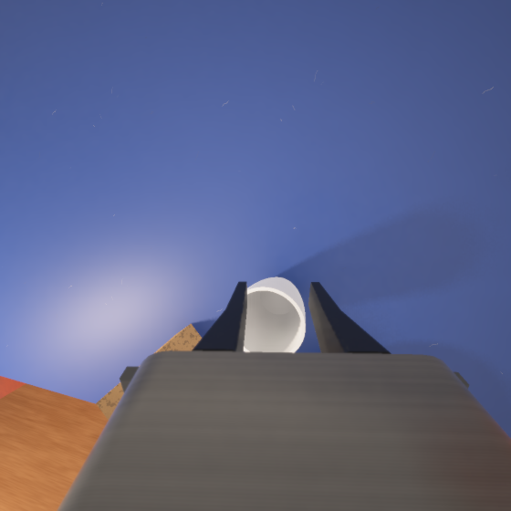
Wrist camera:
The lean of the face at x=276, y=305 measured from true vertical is 90°.
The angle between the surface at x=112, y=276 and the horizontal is 0°.
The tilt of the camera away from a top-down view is 17°.
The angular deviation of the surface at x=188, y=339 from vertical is 14°.
